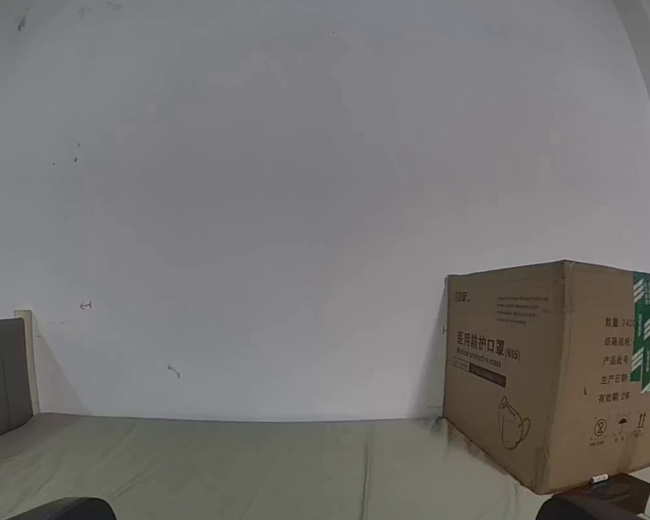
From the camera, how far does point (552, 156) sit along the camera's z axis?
4.293 ft

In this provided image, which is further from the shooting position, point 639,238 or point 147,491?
point 639,238

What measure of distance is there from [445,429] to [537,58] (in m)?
1.61

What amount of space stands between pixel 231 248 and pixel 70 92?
0.98 meters

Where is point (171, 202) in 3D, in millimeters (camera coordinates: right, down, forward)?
(-514, -209, 1171)

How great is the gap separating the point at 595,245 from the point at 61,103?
89.02 inches

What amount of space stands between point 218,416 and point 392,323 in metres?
0.66

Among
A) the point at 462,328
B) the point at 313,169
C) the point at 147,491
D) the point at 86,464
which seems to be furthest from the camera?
the point at 313,169

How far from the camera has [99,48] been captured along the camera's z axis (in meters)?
1.22

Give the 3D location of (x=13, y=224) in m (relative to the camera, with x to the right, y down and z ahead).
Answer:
(-1.200, -0.204, 1.098)

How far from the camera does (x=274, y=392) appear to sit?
113.0 cm

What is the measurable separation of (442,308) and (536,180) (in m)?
0.66

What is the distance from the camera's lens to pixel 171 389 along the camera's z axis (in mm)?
1096

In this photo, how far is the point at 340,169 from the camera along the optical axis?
1235 mm

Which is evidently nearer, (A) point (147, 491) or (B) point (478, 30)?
(A) point (147, 491)

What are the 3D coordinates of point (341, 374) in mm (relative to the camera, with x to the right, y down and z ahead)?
(54, 374, 1159)

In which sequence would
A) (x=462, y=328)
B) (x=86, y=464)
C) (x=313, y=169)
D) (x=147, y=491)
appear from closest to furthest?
1. (x=147, y=491)
2. (x=86, y=464)
3. (x=462, y=328)
4. (x=313, y=169)

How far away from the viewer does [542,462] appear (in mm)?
596

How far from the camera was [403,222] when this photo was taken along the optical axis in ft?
4.05

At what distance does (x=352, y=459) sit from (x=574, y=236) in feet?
4.02

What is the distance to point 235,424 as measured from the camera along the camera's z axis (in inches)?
41.22

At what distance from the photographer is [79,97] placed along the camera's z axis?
1.18 meters

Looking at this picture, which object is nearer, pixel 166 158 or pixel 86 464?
pixel 86 464
